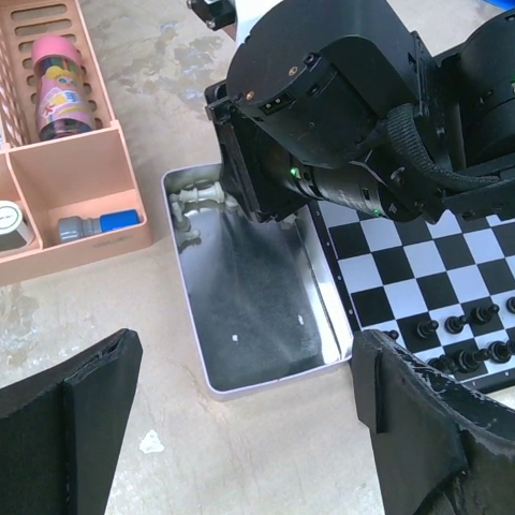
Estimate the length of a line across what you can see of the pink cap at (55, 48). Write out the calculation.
Real size ≈ 3.8 cm
Endpoints: (33, 50), (76, 47)
Apparent size = √((76 - 33)² + (50 - 47)²) = 43 px
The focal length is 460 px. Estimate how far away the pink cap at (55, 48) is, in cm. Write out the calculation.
Depth = focal length · real size / apparent size = 460 · 3.8 / 43 = 40.7 cm
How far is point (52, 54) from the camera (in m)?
0.42
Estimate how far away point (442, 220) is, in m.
0.44
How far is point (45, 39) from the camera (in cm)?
43.4
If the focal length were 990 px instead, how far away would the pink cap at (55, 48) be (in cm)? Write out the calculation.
Depth = focal length · real size / apparent size = 990 · 3.8 / 43 = 87.5 cm
